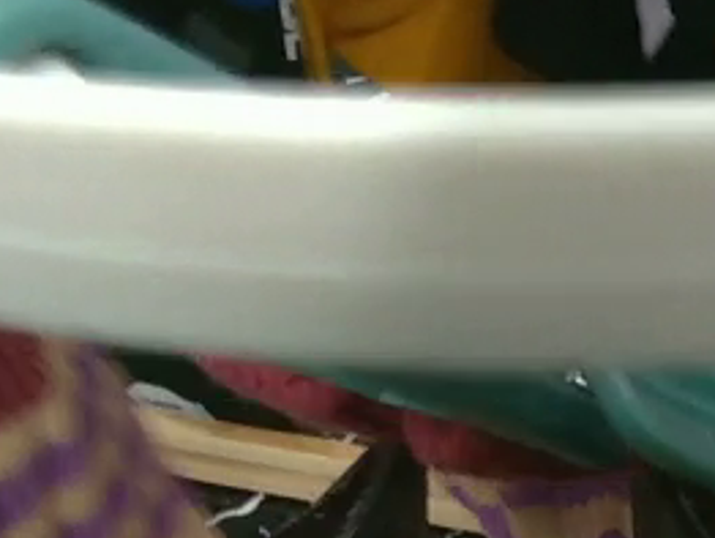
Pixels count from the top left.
Question: nearer the camera? the point at (216,487) or the point at (331,520)
Answer: the point at (331,520)

Question: Which of the two, the point at (181,389) or the point at (694,482), is further from the camera?
Answer: the point at (181,389)

Question: Calculate the distance from the point at (331,520) to the point at (285,492). Round it.
Answer: 17in

Question: The point at (285,492) — depth? Round it.
Answer: 21in

Question: Please give distance of the point at (216,487) from the point at (694,482). Round it.
Answer: 17in

